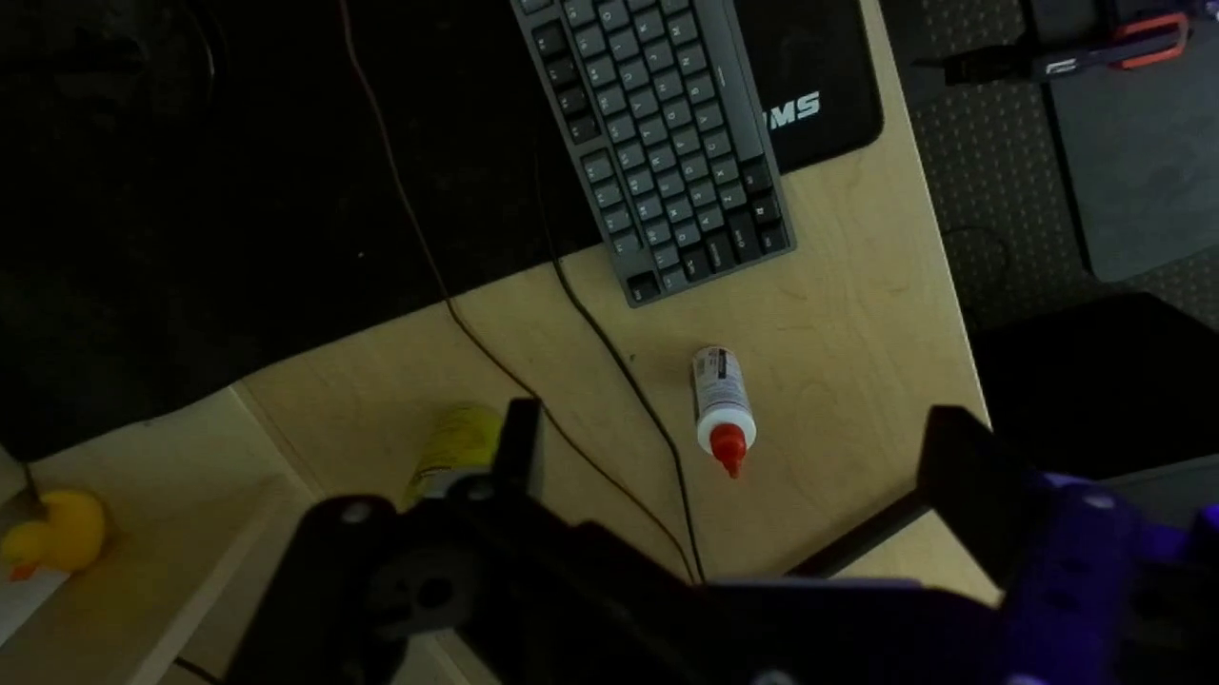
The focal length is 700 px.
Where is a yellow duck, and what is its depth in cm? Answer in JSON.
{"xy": [70, 528], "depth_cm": 63.1}
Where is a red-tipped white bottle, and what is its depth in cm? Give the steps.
Position in the image: (720, 386)
Endpoints: (695, 414), (751, 410)
Size in the image = √((751 − 695)² + (414 − 410)²) = 56 px
Real size ≈ 3.9 cm
Depth = focal length × real size ÷ size in the image = 700 × 3.9 ÷ 56 = 48.8 cm
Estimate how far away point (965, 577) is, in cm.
66.6
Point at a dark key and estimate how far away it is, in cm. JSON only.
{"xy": [644, 286], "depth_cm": 50.7}
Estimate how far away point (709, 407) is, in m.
0.485
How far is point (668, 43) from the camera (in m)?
0.447
